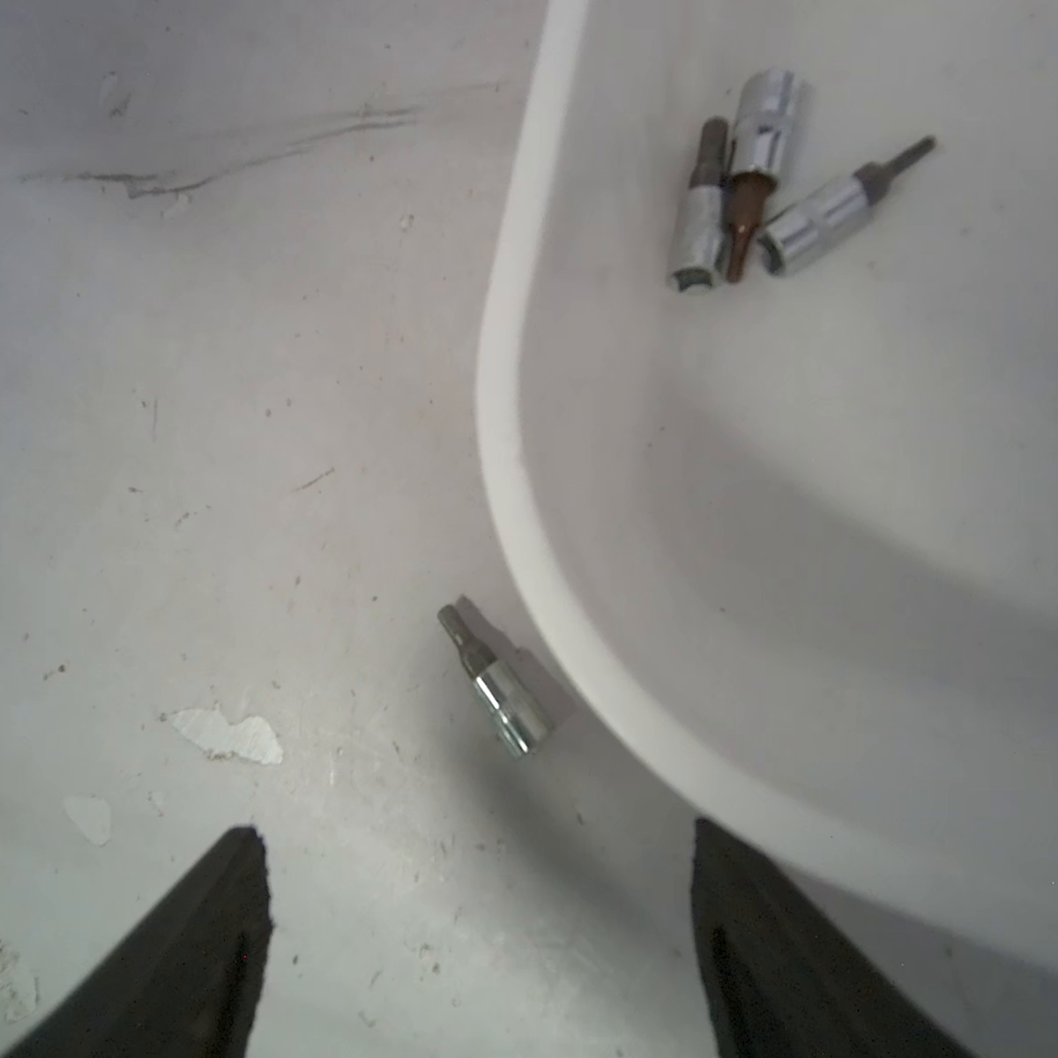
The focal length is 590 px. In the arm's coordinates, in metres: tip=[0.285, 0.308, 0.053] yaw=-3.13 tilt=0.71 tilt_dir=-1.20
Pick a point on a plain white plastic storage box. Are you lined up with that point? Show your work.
Plain white plastic storage box: at (909, 504)
Spot straight below the gripper: (523, 799)
Gap right in the picture ≈ 0.076 m
Gap up in the picture ≈ 0.056 m
Picture right, in the arm's axes = (cos(yaw), sin(yaw)) = (cos(-3.13), sin(-3.13)) = (-1.000, -0.012)
Picture up, in the arm's axes = (-sin(yaw), cos(yaw)) = (0.012, -1.000)
Move = gap right × picture right + gap up × picture up = 0.076 × (-1.000, -0.012) + 0.056 × (0.012, -1.000) = (-0.075, -0.057) m
Target = tip + move = (0.285, 0.308) + (-0.075, -0.057) = (0.210, 0.251) m
Length of the move = √((-0.075)² + (-0.057)²) = 0.094 m
Lined up (within 0.02 m)? 0.094 ≥ 0.02, so no
